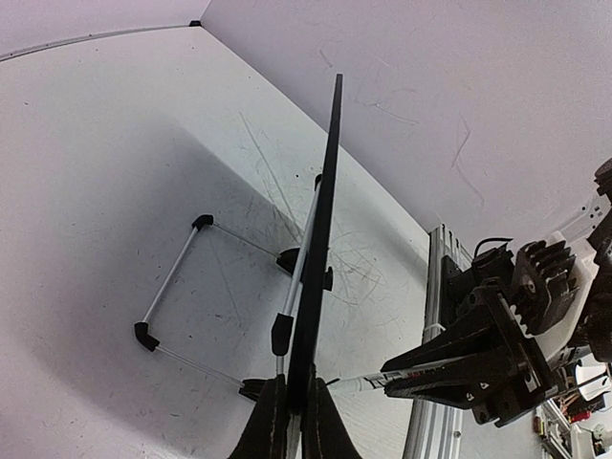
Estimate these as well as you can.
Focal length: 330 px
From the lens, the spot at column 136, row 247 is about 27.4 cm away.
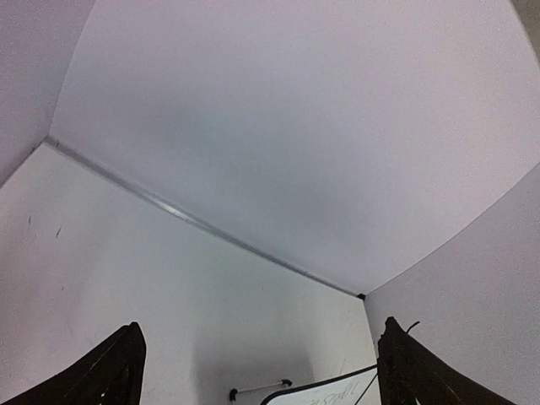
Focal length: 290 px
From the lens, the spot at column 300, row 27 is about 45.8 cm away.
